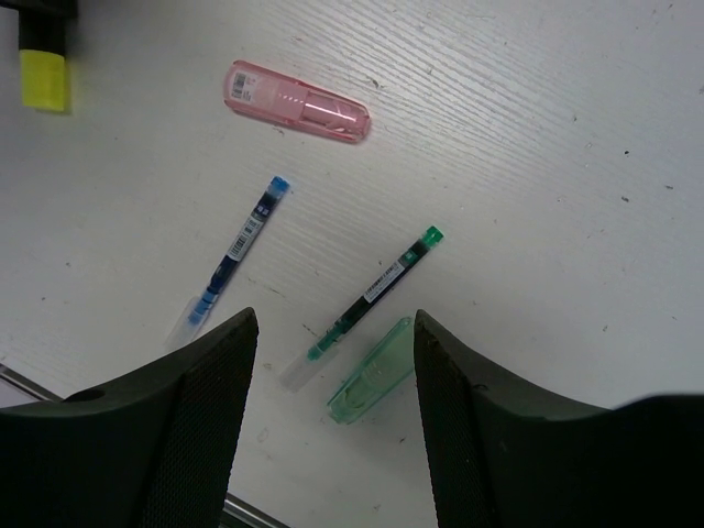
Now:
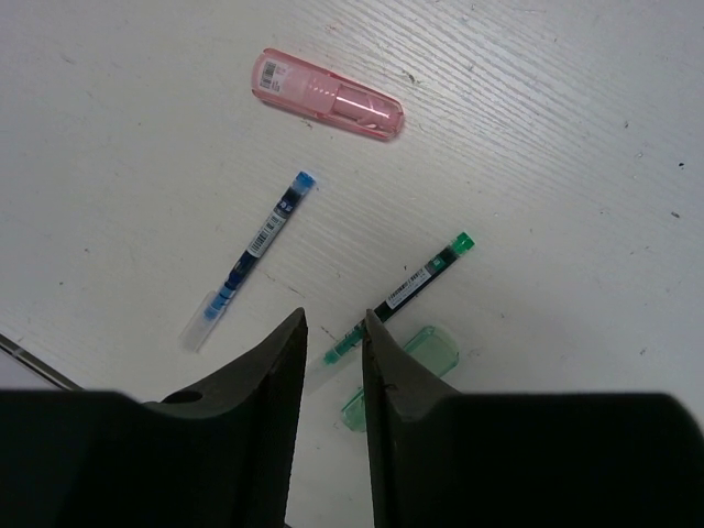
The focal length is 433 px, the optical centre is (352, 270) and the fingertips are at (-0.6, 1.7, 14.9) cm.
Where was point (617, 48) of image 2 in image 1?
[562, 49]
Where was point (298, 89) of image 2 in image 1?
[268, 98]
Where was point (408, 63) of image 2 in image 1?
[371, 69]
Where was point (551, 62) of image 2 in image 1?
[503, 63]
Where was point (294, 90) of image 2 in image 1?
[264, 99]
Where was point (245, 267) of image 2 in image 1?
[226, 271]
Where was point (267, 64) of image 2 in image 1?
[238, 75]
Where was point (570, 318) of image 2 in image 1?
[536, 301]
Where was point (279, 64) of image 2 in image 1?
[249, 75]
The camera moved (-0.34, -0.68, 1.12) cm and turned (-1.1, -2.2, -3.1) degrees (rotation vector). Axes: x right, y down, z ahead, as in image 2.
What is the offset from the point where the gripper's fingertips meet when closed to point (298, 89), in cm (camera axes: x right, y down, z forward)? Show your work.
Same point in image 1: (268, 98)
Lens distortion: small
Without the rotation = (268, 98) rotated by (1.1, 2.2, 3.1) degrees = (294, 86)
Shift in x = 294 - 298 = -4 px, too small to triangulate
Estimated depth ≈ 23.0 cm
Right of the camera = (x - centre x) × depth / focal length = (298 - 352) × 23.0 / 433 = -2.9 cm
Down from the camera = (y - centre y) × depth / focal length = (89 - 270) × 23.0 / 433 = -9.6 cm
From the fingertips = (right, down, depth) - fingertips = (-2.9, -9.6, 23.0) - (-0.6, 1.7, 14.9) = (-2.3, -11.3, 8.1) cm
Would closing now pinch that exact spot? no
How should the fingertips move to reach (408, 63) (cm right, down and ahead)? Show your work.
Same point in image 1: (371, 69)
Lens distortion: small
Without the rotation = (371, 69) rotated by (1.1, 2.2, 3.1) degrees = (399, 60)
Shift in x = 399 - 408 = -9 px, too small to triangulate
Estimated depth ≈ 22.7 cm
Right of the camera ≈ 3.0 cm
Down from the camera ≈ -11.0 cm
From the fingertips = (right, down, depth) - fingertips = (3.0, -11.0, 22.7) - (-0.6, 1.7, 14.9) = (3.6, -12.7, 7.8) cm
Would closing now pinch that exact spot? no
